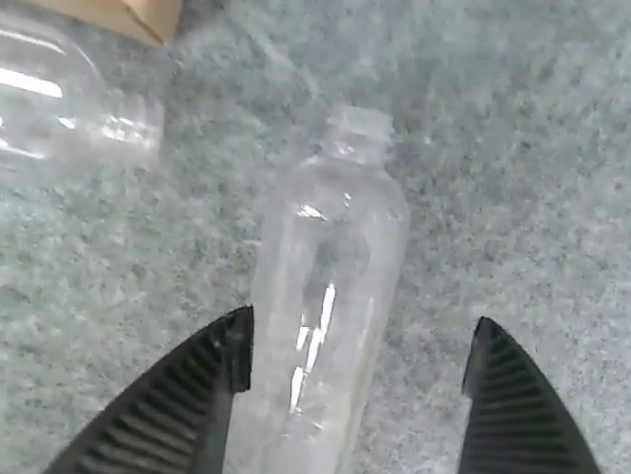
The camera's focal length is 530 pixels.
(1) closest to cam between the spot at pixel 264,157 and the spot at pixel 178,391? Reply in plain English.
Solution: The spot at pixel 178,391, it seems.
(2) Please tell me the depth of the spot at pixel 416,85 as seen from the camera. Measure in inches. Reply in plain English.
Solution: It's about 6.8 inches away.
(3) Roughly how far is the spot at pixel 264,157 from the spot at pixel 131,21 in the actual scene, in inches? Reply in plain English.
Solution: It's about 2.3 inches.
